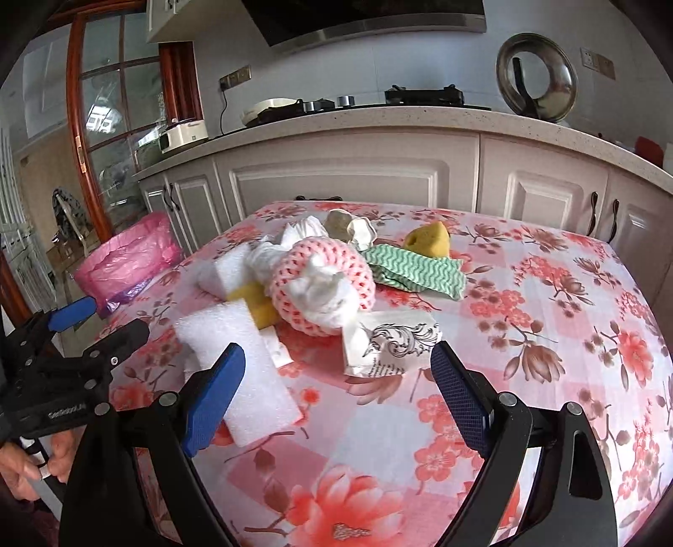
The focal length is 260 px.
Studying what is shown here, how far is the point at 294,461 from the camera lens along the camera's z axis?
14.5 cm

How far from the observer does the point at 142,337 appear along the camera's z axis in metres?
0.130

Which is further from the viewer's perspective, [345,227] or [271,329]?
[345,227]

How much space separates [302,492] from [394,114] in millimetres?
531

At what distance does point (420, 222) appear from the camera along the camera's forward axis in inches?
16.65

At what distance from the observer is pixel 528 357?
0.589 ft

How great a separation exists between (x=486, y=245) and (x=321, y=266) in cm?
27.4

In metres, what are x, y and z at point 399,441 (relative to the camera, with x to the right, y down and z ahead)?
(0.042, 0.112, 0.150)

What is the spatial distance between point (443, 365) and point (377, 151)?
0.484 meters

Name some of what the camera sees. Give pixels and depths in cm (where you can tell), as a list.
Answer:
- printed paper packet (391, 341): 16.4 cm
- worktop (547, 337): 19.0 cm
- white foam block (262, 382)

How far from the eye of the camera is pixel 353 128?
469mm

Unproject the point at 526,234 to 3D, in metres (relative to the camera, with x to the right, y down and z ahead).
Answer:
(0.324, -0.076, 0.358)

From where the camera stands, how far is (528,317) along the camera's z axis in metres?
0.216

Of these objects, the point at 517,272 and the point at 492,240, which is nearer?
the point at 517,272

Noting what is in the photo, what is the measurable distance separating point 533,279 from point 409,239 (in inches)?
6.85

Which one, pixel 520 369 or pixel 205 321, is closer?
pixel 205 321

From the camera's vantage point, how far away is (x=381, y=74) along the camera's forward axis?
79.6 cm

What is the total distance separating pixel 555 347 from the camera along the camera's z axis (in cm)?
17.8
